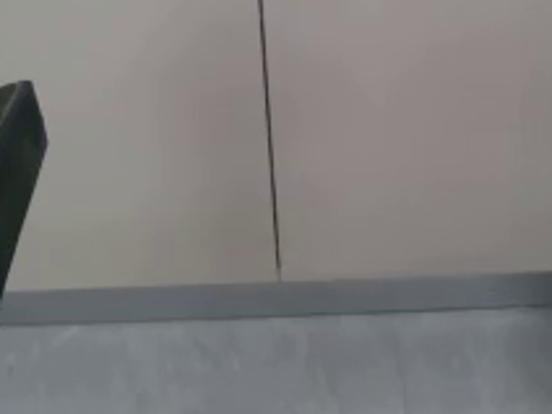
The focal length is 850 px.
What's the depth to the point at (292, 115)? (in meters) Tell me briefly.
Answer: Close to 0.717 meters.
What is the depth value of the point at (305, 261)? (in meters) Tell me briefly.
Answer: I'd say 0.836 meters.
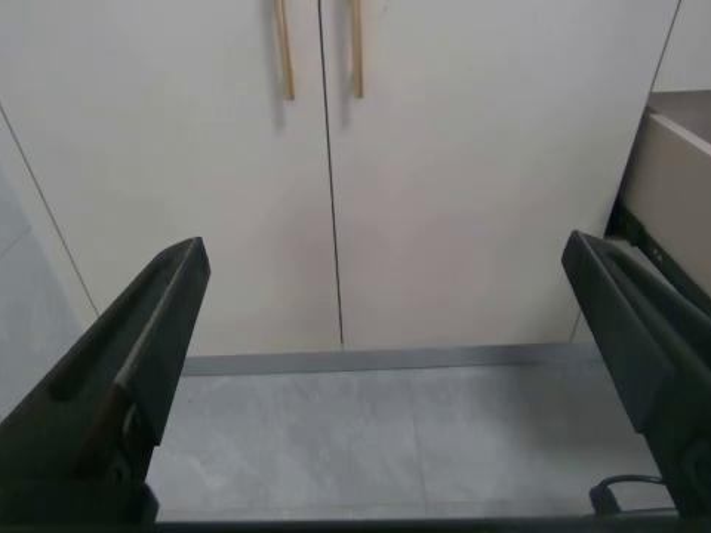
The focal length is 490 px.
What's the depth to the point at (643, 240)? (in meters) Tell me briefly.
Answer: Close to 0.648 meters.
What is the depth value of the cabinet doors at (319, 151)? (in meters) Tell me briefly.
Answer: I'd say 0.620 meters.
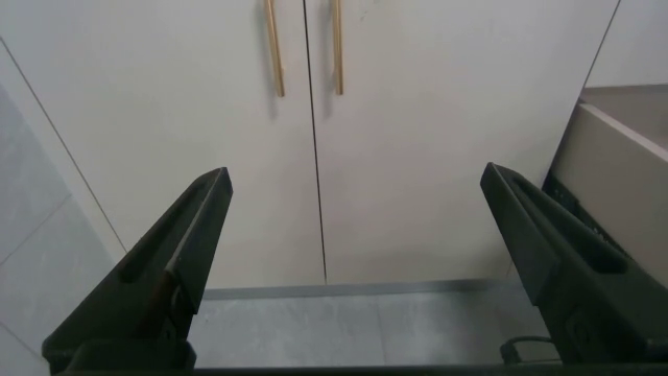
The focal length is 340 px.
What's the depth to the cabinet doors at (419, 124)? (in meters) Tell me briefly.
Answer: Close to 0.518 meters.
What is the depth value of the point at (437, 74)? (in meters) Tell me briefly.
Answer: I'd say 0.472 meters.
